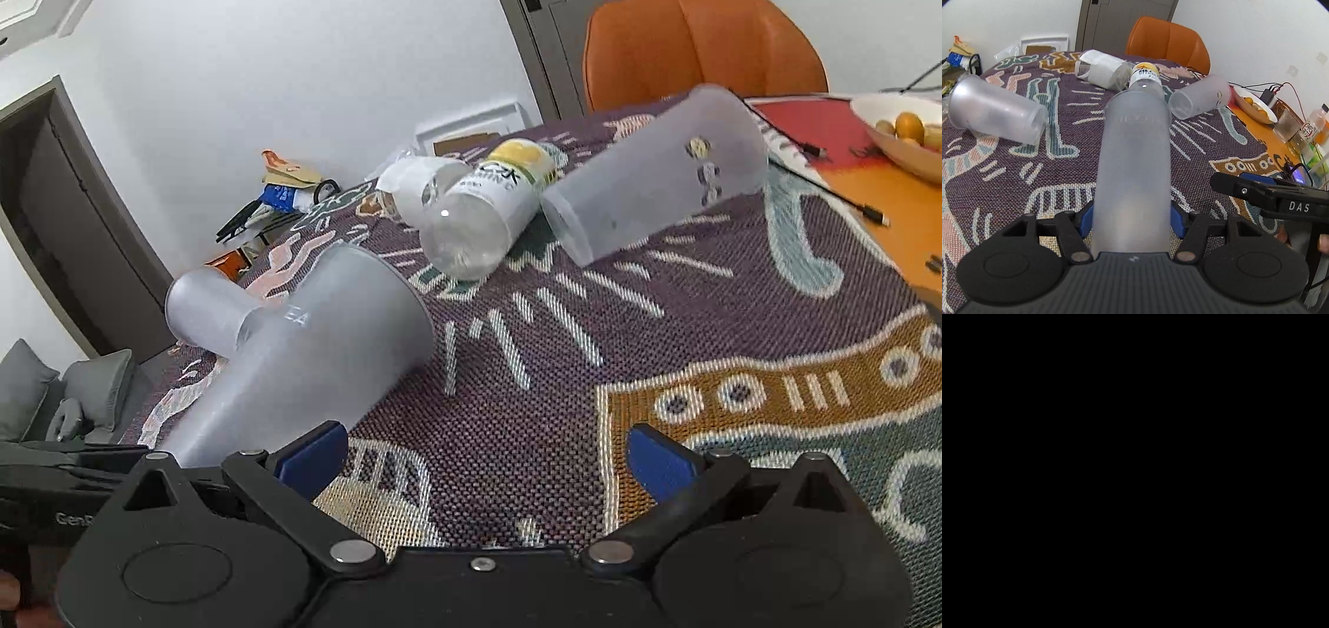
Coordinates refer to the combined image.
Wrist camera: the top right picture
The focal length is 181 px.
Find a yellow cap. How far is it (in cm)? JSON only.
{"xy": [1145, 77], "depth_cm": 27.5}
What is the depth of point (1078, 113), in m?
0.273
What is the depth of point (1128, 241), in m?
0.095
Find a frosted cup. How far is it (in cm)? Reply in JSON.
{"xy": [1135, 154], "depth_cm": 12.7}
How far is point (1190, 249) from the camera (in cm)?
6.2
